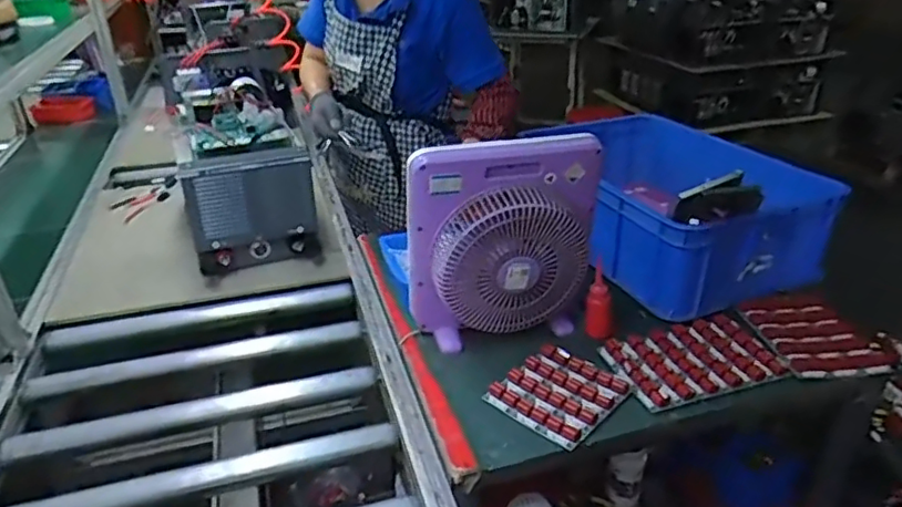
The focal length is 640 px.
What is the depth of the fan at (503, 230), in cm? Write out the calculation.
Opposite edges: (457, 144), (455, 353)
Real span ≈ 35.1 cm
Apparent span = sqrt((457 - 455)^2 + (353 - 144)^2) = 209 px
Depth = focal length * real span / apparent span = 640 * 35.1 / 209 = 107.5 cm
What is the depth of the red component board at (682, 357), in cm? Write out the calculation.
Opposite edges: (598, 348), (789, 375)
Real span ≈ 32.5 cm
Apparent span = sqrt((789 - 598)^2 + (375 - 348)^2) = 193 px
Depth = focal length * real span / apparent span = 640 * 32.5 / 193 = 107.8 cm
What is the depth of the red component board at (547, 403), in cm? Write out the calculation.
Opposite edges: (483, 399), (631, 387)
Real span ≈ 23.3 cm
Apparent span = sqrt((631 - 483)^2 + (399 - 387)^2) = 148 px
Depth = focal length * real span / apparent span = 640 * 23.3 / 148 = 100.8 cm
